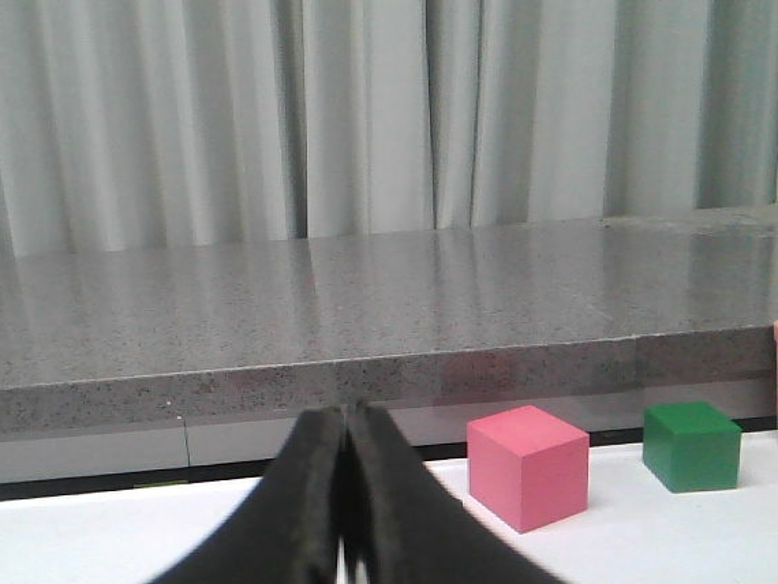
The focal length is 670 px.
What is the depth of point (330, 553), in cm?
8.5
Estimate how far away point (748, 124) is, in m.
1.160
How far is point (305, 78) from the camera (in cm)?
111.0
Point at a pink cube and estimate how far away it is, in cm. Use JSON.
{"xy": [527, 456], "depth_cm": 44.5}
